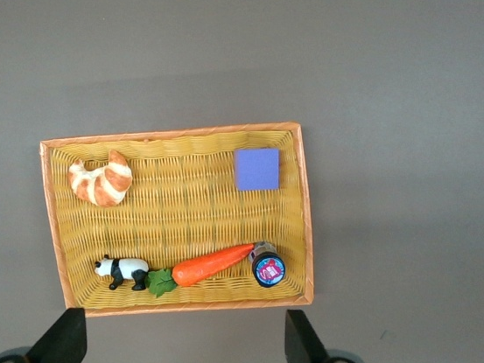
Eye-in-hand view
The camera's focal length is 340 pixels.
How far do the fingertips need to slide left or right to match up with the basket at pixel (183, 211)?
left by 3.0 centimeters

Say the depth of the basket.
~57.6 centimeters

